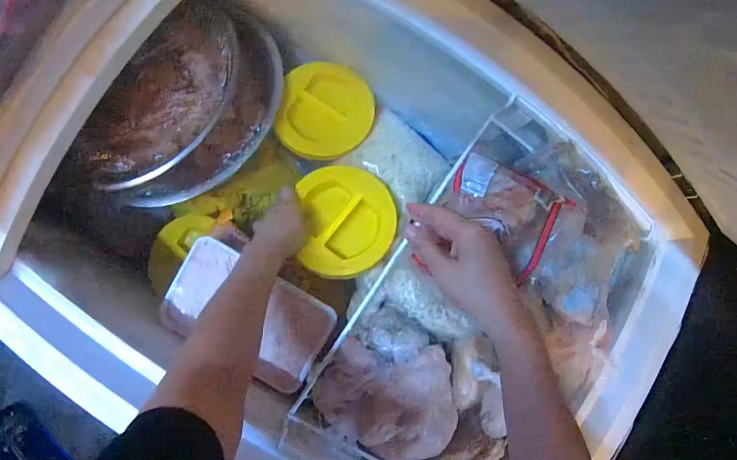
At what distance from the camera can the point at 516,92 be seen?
0.475 metres

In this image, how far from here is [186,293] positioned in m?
0.505

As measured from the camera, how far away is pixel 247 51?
60.5 cm

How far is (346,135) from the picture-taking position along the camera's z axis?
2.166 feet

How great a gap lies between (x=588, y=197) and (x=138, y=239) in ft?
2.268

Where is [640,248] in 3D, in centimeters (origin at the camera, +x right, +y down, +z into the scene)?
(40.9, 0.6, 51.4)

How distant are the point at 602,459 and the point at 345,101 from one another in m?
0.659

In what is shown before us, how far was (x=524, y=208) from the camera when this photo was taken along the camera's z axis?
463 mm

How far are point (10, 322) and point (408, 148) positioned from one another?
61.2cm

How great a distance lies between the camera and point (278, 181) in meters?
0.716

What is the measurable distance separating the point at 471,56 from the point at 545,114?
4.57 inches

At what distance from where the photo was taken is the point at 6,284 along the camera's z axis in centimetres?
32.9

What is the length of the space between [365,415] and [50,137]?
48.4cm

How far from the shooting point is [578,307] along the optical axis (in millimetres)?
460

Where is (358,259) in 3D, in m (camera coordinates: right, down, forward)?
(-0.014, 0.041, 0.570)

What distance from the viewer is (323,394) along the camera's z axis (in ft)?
1.476

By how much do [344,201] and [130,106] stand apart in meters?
0.358

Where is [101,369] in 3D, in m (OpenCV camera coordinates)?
(-0.281, 0.135, 0.343)
